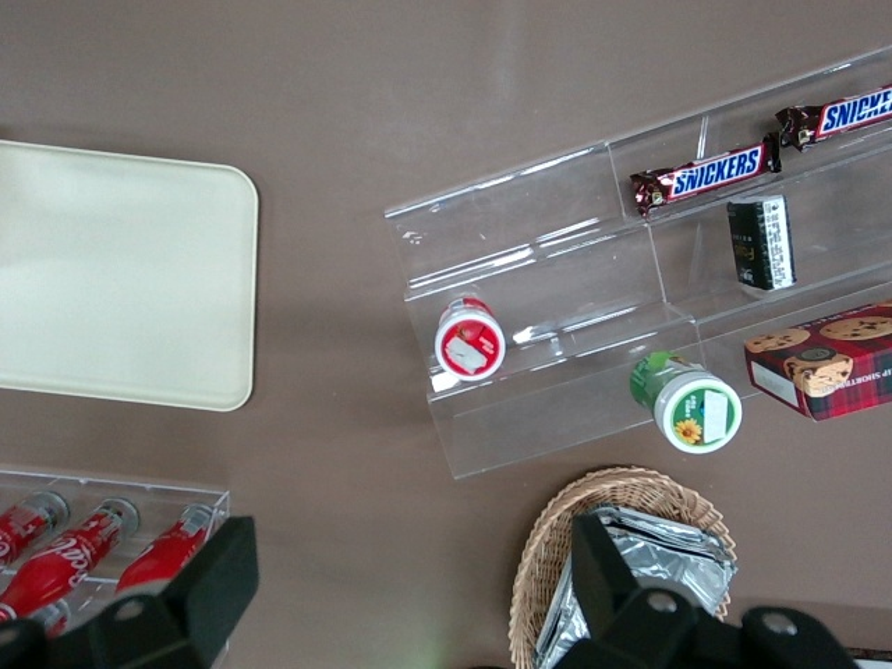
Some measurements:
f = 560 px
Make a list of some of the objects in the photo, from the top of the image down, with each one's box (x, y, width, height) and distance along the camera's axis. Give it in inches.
clear plastic bin: [386, 49, 506, 428]; 22.1 in
chocolate bar: [630, 132, 150, 84]; 19.1 in
red white round container: [435, 297, 71, 83]; 15.6 in
green white round container: [630, 351, 113, 103]; 14.3 in
wicker basket: [509, 467, 227, 202]; 23.4 in
silver foil package: [534, 505, 203, 164]; 20.9 in

